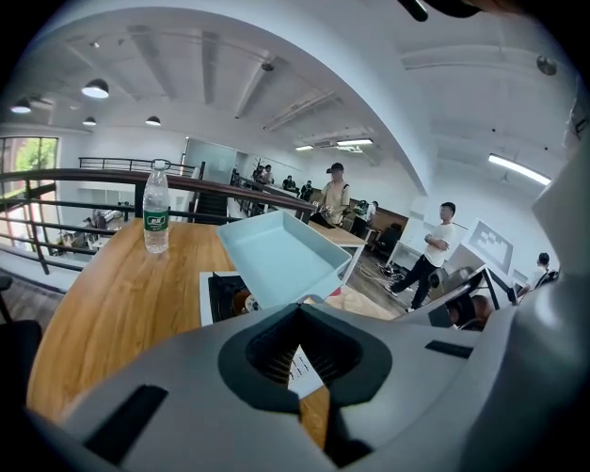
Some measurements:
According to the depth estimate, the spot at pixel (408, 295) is 218 cm from the camera.
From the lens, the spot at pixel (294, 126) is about 442 cm away.
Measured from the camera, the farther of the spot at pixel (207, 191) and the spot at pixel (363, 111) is the spot at pixel (363, 111).
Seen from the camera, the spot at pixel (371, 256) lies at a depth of 376 cm.
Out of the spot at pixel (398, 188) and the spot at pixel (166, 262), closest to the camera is the spot at pixel (166, 262).
